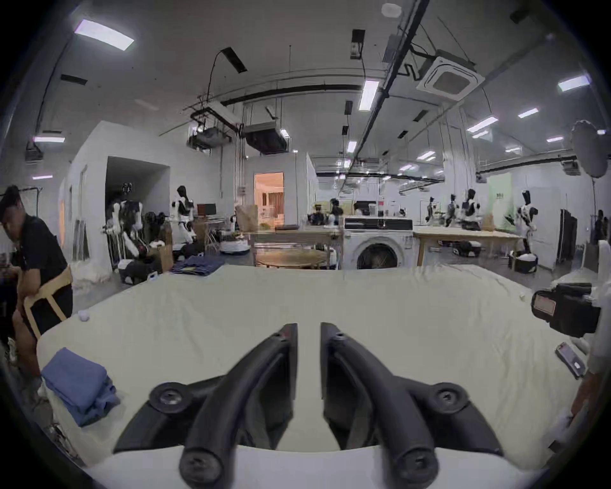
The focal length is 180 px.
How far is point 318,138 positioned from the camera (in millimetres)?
8308

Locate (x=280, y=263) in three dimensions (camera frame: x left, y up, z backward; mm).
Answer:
(233, -167, -1658)

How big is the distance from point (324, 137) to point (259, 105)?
3.92m

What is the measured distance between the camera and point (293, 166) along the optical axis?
6.07 m

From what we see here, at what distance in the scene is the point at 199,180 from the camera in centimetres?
487.3

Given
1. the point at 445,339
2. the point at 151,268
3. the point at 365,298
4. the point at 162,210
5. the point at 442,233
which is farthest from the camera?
the point at 162,210

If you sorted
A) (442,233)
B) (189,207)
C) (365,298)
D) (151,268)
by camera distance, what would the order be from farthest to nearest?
(189,207) → (151,268) → (442,233) → (365,298)

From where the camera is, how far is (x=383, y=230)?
1327mm

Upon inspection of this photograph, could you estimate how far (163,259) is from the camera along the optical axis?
7.772 ft

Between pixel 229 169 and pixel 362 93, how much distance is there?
4.76 m

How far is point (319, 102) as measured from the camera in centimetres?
545.0

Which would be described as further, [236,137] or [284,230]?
[236,137]

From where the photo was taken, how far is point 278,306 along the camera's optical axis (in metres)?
0.58

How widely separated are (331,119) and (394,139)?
3819mm

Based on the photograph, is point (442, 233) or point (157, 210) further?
point (157, 210)

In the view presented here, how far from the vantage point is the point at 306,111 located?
6.10 m

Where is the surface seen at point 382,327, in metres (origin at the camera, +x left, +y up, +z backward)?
(-0.211, -0.228, -0.440)

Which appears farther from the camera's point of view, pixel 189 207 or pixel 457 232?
pixel 189 207

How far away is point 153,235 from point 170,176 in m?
1.65

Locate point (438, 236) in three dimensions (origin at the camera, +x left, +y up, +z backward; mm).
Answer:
(-1096, 72, -1242)

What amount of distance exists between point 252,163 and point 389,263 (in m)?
6.29

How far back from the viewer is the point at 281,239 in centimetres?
155.4

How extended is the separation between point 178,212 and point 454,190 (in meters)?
8.06
